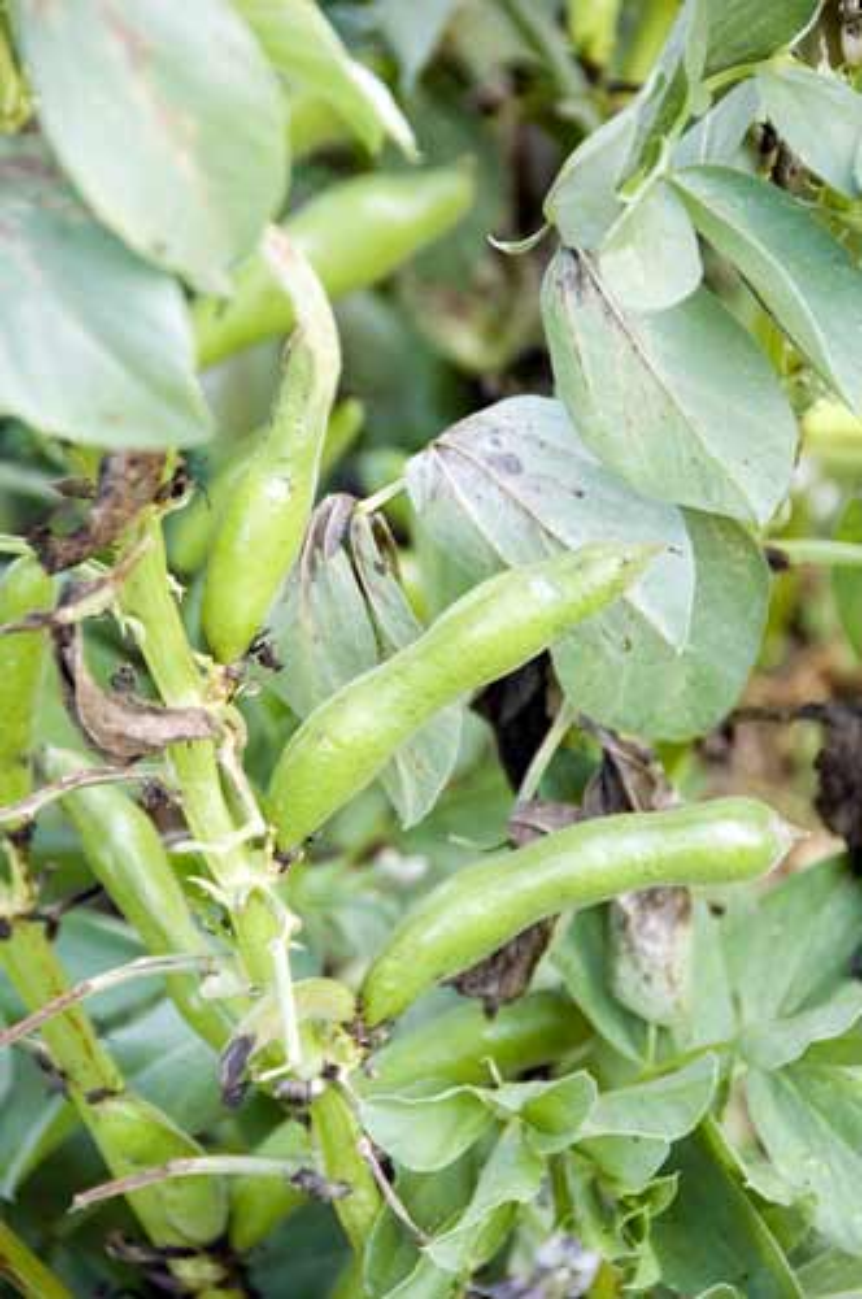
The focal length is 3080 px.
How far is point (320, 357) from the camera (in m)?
0.638
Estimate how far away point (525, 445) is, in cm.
71.6
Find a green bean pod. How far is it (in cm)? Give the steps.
Pixel: (564, 887)
Opposite edges: (367, 975), (772, 814)
Span in pixels = √((772 − 367)² + (975 − 814)²) = 436 px
Actual span ≈ 9.5 cm
Depth = focal length × actual span ÷ span in pixels = 3080 × 9.5 ÷ 436 = 67.1 cm
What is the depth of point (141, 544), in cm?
61.6
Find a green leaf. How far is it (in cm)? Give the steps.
Pixel: (354, 643)
Opposite edges: (312, 523), (424, 814)
Span in pixels = √((424 − 312)² + (814 − 523)²) = 312 px
Actual span ≈ 7.3 cm
Depth = focal length × actual span ÷ span in pixels = 3080 × 7.3 ÷ 312 = 72.1 cm
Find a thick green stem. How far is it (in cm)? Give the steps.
Pixel: (201, 765)
Opposite edges: (149, 526), (268, 983)
Span in pixels = √((268 − 149)² + (983 − 526)²) = 472 px
Actual span ≈ 10.0 cm
Depth = focal length × actual span ÷ span in pixels = 3080 × 10.0 ÷ 472 = 65.3 cm
